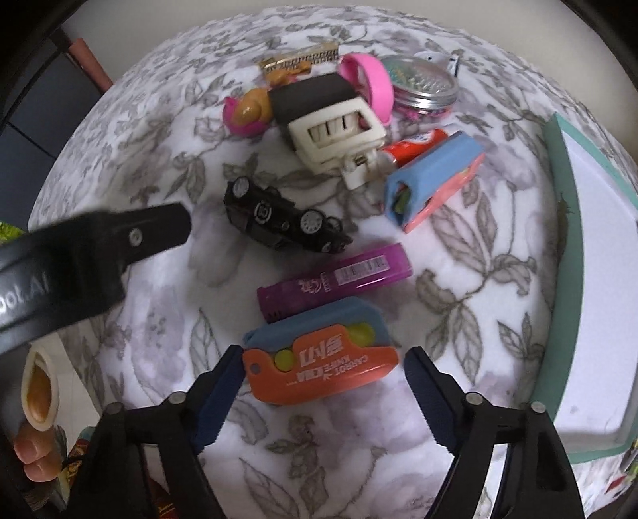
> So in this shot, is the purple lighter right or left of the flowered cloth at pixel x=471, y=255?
left
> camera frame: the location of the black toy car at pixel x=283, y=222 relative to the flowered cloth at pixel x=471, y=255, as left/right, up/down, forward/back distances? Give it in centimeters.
10.5 centimeters to the left, 1.2 centimeters up, 1.5 centimeters back
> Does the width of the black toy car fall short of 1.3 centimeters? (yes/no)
no
